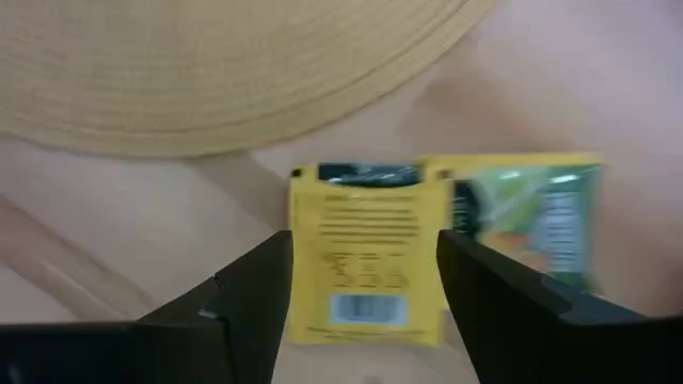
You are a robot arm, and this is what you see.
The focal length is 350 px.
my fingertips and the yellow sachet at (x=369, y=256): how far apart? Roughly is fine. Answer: Approximately 4 cm.
